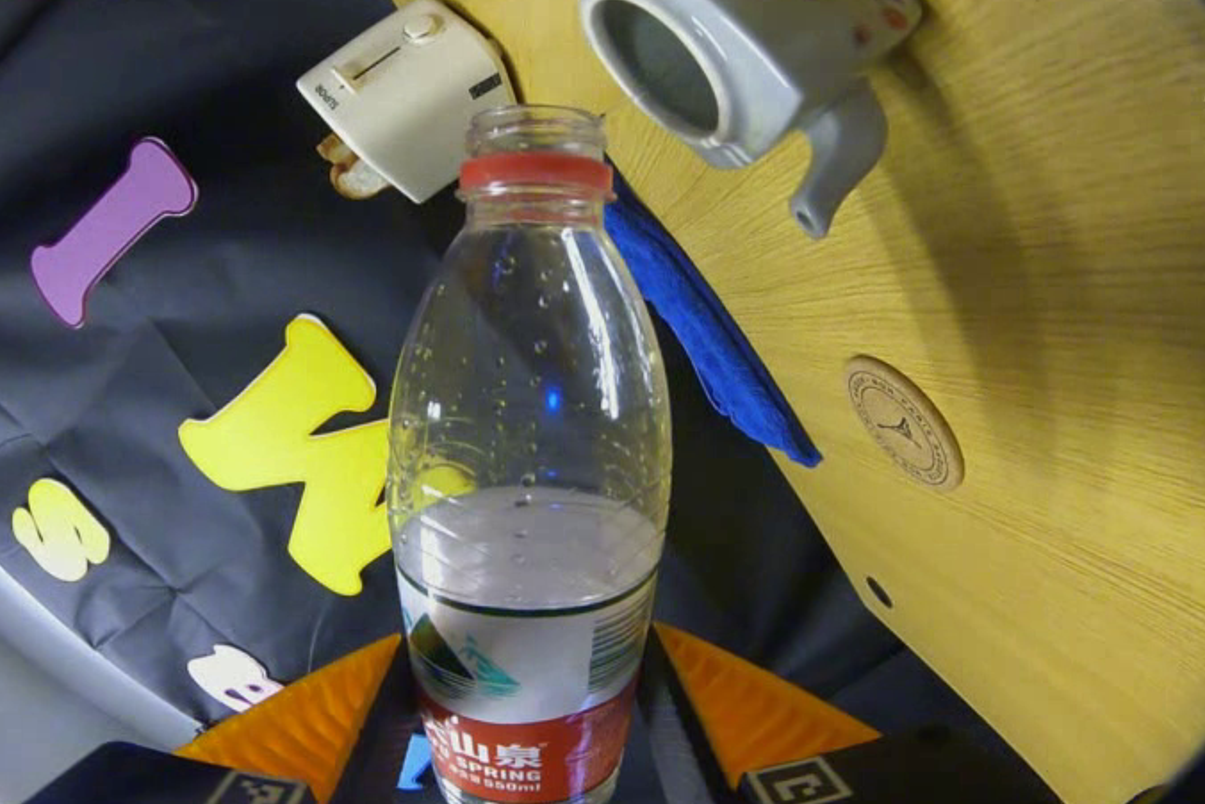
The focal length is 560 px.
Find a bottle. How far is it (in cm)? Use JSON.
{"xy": [530, 393], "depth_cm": 9.4}
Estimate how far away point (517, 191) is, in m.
0.096
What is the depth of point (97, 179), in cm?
52.0
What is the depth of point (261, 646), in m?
0.773
